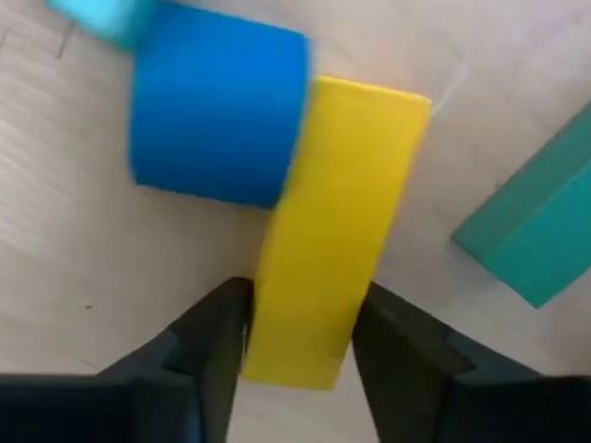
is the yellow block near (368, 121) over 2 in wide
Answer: no
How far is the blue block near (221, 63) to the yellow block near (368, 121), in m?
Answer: around 0.029 m
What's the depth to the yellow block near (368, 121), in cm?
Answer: around 7.5 cm
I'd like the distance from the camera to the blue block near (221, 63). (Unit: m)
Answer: around 0.066 m
